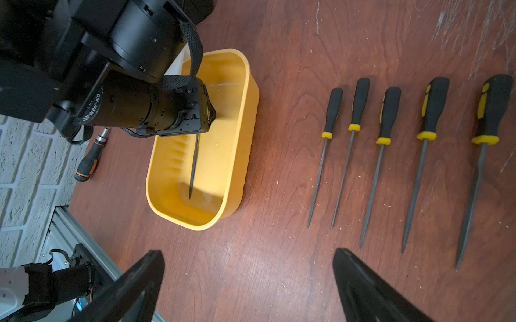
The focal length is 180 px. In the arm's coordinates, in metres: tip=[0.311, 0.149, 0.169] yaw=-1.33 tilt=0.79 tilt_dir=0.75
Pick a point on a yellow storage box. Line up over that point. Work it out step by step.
Yellow storage box: at (224, 73)
Spot straight below the gripper: (304, 224)
Gap right in the image ~ -0.116 m
Gap up in the image ~ 0.227 m
Image right, in the arm's axes = (cos(yaw), sin(yaw)) = (cos(-1.33), sin(-1.33)) = (0.238, -0.971)
Image up, in the arm's axes = (-sin(yaw), cos(yaw)) = (0.971, 0.238)
Move = gap right * image right + gap up * image up = -0.116 * (0.238, -0.971) + 0.227 * (0.971, 0.238) = (0.193, 0.167) m
New position = tip + move = (0.311, 0.149) + (0.193, 0.167) = (0.504, 0.316) m
Length of the move = sqrt(0.193**2 + 0.167**2) = 0.255 m
Already lined up (within 0.02 m)? 0.255 >= 0.02, so no
